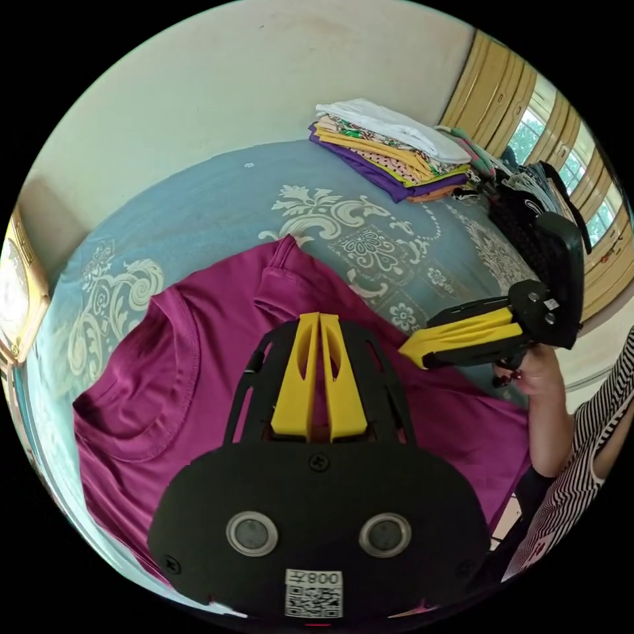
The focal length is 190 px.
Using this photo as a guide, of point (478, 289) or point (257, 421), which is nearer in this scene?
point (257, 421)

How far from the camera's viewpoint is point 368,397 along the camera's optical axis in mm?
72

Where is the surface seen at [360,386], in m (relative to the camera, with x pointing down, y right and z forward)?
(0.027, 0.017, 0.076)

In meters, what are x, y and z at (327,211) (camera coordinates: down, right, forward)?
(-0.203, 0.013, 0.301)

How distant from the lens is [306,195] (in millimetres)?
308

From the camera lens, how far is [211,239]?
234 mm

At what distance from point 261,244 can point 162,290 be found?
0.152m

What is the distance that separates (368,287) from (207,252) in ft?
0.775

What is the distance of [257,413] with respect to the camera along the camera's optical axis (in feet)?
0.215

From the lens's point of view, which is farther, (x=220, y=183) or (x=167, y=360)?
(x=220, y=183)

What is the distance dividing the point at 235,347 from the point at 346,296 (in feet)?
0.447

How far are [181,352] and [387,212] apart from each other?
43.3 centimetres

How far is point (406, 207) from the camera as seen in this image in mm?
370

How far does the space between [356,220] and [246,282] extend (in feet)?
0.759

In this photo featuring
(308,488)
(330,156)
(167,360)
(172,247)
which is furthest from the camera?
(330,156)

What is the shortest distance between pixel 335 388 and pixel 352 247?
253 millimetres

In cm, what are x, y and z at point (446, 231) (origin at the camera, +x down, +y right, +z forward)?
(-22.9, 31.5, 36.8)

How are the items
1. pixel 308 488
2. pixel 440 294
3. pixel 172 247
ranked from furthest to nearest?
pixel 440 294 → pixel 172 247 → pixel 308 488

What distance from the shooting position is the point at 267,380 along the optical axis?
0.257ft

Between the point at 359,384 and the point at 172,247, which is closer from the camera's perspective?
the point at 359,384

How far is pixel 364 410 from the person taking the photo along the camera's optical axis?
0.223 ft

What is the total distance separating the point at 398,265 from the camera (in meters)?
0.281

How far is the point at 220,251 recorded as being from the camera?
229 millimetres
